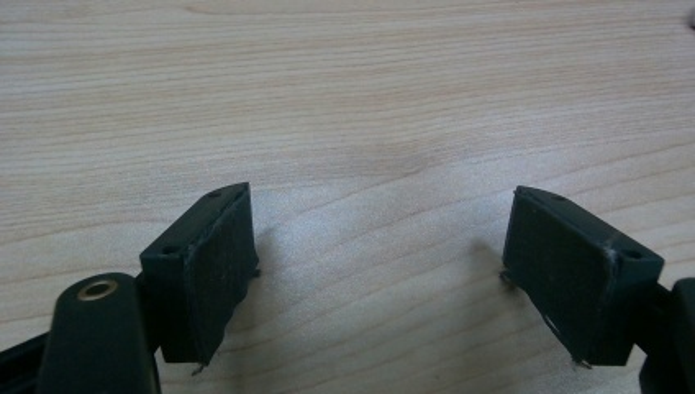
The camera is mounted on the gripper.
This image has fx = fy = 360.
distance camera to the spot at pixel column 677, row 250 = 10 cm.
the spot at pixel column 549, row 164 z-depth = 12 cm.
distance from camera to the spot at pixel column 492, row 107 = 13 cm.
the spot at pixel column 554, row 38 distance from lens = 14 cm.
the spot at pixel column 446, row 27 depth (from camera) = 15 cm.
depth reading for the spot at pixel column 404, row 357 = 9 cm.
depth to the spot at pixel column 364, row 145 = 12 cm.
